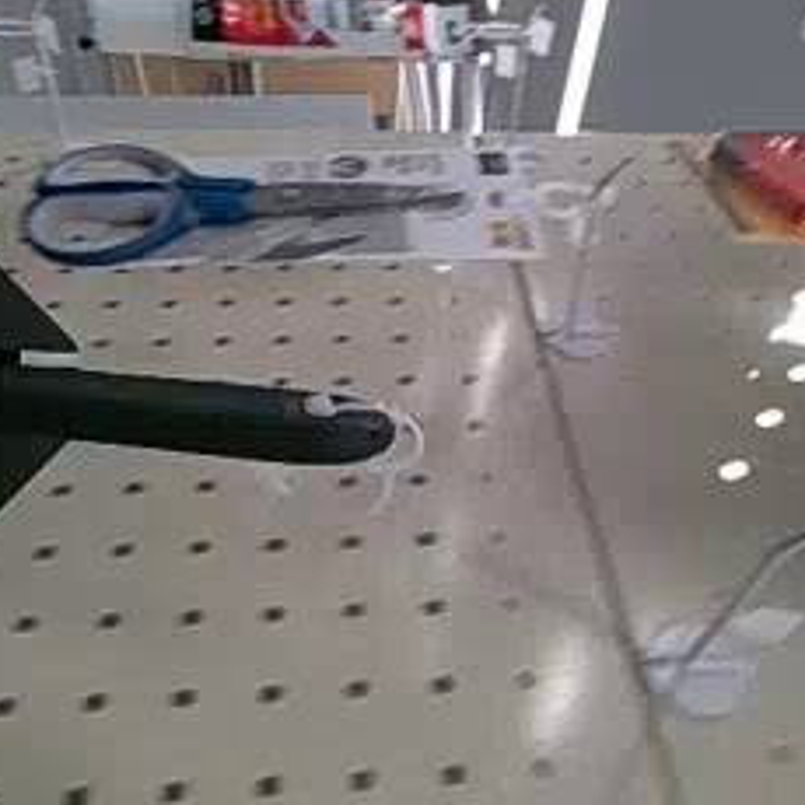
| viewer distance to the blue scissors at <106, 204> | 29.5 centimeters |
